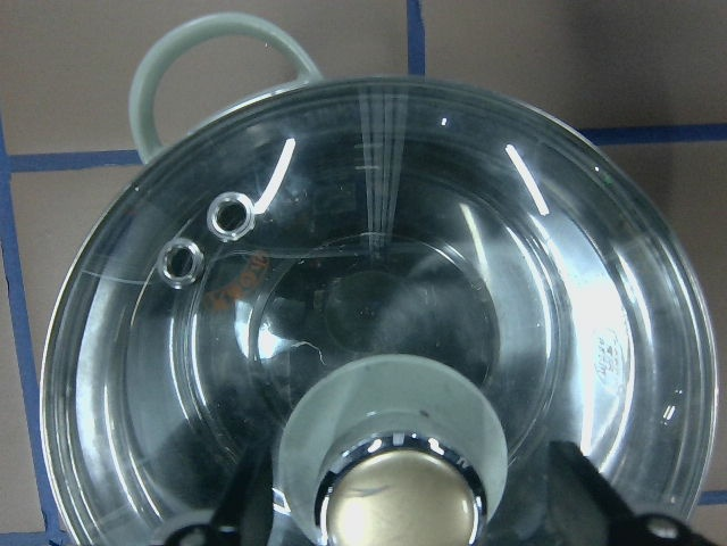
- Please determine how far apart pixel (49, 422) and pixel (124, 165) are. Give it in millimetres. Number only.
= 169
- From where the camera stands, is pixel (74, 151) or pixel (157, 209) closer?
= pixel (157, 209)
- What is the Euclidean distance between pixel (350, 448) and the knob located at (399, 501)? Give it in millimetres. Number only.
= 17
- how far pixel (74, 151) from pixel (133, 251)
Give it in millimetres. Number only.
= 161
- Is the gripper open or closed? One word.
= Open
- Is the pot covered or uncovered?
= The pot is covered with a clear glass lid.
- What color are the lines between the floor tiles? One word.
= Blue
